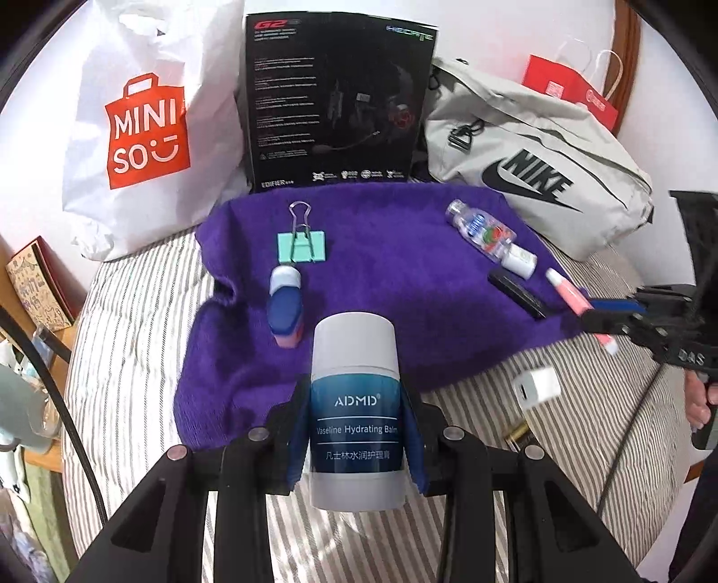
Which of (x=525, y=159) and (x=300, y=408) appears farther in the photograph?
(x=525, y=159)

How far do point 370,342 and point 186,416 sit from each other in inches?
4.23

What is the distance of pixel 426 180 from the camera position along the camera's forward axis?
1.220ft

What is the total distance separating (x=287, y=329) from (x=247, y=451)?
0.107 m

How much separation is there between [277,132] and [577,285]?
0.417 metres

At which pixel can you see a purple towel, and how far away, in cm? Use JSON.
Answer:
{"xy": [386, 287], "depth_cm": 23.3}

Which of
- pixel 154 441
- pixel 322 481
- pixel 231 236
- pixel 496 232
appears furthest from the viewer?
pixel 496 232

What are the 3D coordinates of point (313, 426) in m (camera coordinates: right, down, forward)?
(-0.015, 0.041, 0.093)

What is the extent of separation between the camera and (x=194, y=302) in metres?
0.215

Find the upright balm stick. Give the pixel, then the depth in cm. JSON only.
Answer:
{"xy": [355, 404], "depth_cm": 8.8}

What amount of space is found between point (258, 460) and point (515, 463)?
2.98 inches

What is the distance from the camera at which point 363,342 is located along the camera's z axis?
3.96 inches

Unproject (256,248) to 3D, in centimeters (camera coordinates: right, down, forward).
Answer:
(-9.3, -6.0, 24.4)

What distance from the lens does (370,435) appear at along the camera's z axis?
0.084m

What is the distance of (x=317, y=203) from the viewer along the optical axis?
0.881 ft

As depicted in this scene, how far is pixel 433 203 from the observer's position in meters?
0.299

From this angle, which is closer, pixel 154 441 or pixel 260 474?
pixel 260 474

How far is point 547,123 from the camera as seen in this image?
238mm

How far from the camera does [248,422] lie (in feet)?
0.474

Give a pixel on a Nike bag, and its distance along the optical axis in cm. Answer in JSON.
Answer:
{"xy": [539, 148], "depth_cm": 24.9}
